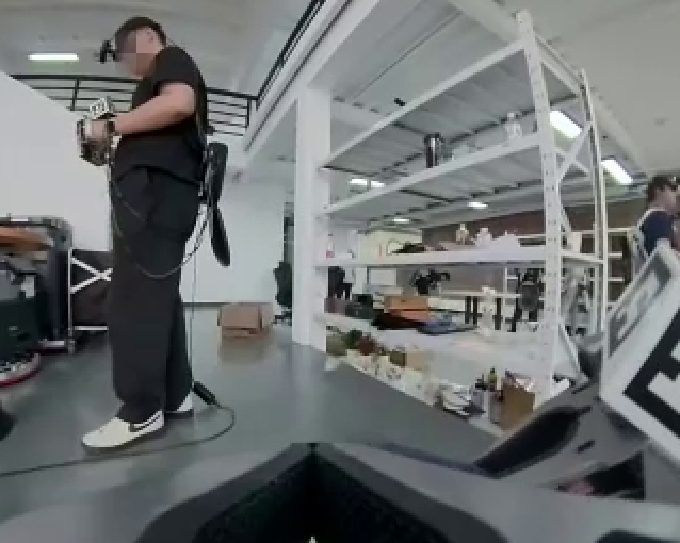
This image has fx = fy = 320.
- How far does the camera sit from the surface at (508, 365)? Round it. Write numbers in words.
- Four feet
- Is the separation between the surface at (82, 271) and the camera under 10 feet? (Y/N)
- Y
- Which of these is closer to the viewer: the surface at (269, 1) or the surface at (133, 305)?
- The surface at (133, 305)
